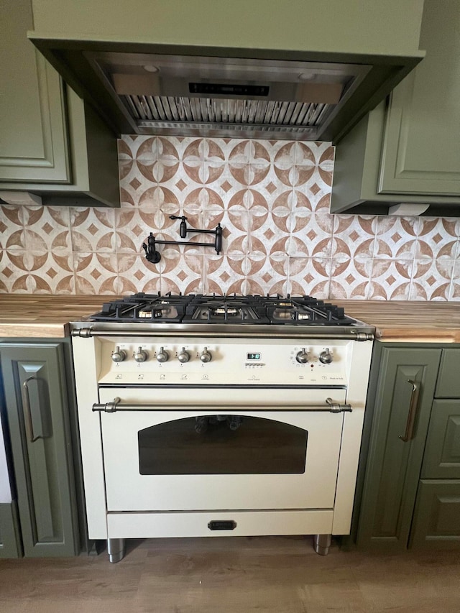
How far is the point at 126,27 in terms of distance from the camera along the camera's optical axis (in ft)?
2.51

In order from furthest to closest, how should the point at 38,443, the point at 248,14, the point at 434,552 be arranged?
1. the point at 434,552
2. the point at 38,443
3. the point at 248,14

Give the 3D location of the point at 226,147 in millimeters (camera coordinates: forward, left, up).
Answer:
(1358, 16, 771)

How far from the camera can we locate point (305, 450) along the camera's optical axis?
100 cm

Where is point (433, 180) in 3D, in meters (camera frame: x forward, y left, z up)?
(1.06, -0.77, 0.48)

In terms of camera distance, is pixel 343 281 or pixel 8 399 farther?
pixel 343 281

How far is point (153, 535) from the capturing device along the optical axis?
1.03 m

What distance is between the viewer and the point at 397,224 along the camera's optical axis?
1.44 m

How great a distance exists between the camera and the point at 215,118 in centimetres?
119

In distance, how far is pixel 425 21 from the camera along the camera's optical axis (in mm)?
967

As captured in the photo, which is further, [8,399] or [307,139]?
[307,139]

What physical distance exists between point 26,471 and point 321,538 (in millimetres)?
1122

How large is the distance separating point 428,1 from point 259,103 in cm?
63

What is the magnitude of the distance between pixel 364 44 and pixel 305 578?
1.77 metres

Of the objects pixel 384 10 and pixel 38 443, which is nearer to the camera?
pixel 384 10

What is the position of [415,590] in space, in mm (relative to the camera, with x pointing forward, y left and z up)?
(1023, -679, -1038)

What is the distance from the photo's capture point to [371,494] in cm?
103

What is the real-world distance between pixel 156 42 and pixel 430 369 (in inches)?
51.1

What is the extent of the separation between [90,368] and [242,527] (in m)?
0.81

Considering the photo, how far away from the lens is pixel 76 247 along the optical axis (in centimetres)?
140

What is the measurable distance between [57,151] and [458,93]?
1462mm

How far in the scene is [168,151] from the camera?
1351 millimetres

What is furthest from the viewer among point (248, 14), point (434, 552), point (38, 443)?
point (434, 552)
